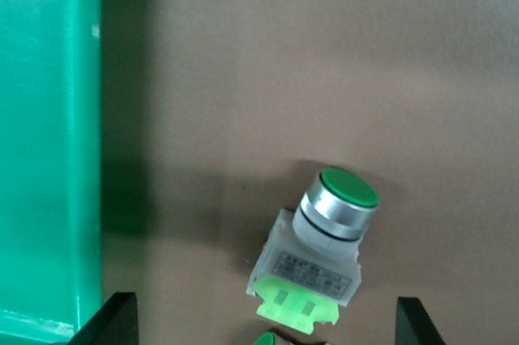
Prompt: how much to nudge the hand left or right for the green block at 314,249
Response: 1.8 cm to the right.

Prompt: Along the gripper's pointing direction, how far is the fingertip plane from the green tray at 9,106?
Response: 2.1 cm forward.

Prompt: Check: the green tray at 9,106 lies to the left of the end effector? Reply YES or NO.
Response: YES.

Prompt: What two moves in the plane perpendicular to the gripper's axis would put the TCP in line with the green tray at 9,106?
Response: 10.7 cm to the left, 8.1 cm up.

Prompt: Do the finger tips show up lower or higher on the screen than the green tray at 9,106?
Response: Lower.

